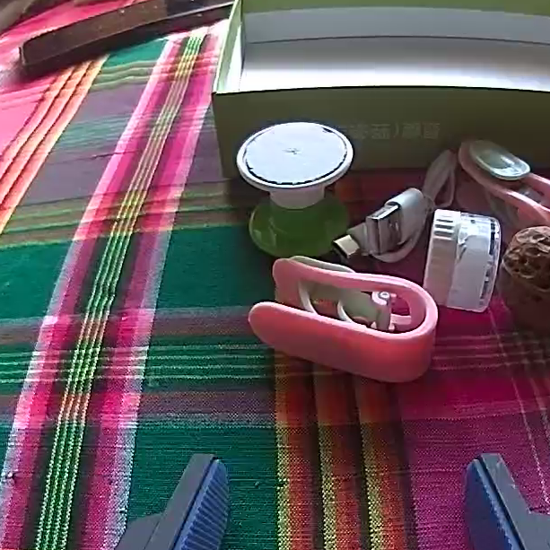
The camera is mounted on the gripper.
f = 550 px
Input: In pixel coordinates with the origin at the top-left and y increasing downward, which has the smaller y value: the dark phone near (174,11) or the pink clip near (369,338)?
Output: the dark phone
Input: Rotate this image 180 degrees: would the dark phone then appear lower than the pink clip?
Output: yes
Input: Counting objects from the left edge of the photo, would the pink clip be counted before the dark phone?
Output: no
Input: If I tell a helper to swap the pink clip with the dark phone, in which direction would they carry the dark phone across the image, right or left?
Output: right
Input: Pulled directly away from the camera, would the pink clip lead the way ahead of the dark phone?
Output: no
